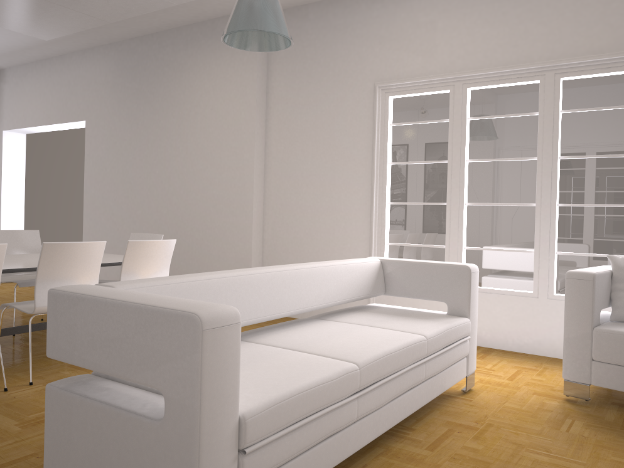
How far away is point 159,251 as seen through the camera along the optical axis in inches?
173

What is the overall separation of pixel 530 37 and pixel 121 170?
540 centimetres

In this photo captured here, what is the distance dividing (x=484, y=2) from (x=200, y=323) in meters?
4.57

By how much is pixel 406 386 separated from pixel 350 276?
94 centimetres

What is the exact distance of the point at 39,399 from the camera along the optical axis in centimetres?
335

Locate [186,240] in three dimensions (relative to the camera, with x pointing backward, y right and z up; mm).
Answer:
(-6949, -1571, -81)

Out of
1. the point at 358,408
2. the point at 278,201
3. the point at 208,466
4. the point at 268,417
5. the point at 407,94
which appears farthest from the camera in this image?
the point at 278,201

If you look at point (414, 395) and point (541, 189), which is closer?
point (414, 395)

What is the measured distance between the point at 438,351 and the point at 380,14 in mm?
3787

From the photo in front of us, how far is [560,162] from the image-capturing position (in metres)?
4.74

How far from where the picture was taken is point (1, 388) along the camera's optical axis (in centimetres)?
354

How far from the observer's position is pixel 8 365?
4058mm

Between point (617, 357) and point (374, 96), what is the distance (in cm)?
334

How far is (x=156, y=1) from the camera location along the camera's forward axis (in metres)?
5.71

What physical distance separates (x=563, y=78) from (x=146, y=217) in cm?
519

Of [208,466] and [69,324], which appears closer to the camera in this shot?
[208,466]

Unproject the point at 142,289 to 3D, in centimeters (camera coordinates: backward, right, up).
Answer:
(-224, -68, -22)

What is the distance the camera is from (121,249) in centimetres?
766

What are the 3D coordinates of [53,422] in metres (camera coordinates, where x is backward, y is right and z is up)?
(-2.03, -0.94, -0.68)

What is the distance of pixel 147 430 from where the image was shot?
5.73ft

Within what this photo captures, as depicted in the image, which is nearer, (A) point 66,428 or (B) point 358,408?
(A) point 66,428

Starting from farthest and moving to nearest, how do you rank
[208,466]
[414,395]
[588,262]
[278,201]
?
1. [278,201]
2. [588,262]
3. [414,395]
4. [208,466]

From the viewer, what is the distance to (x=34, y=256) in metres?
4.94
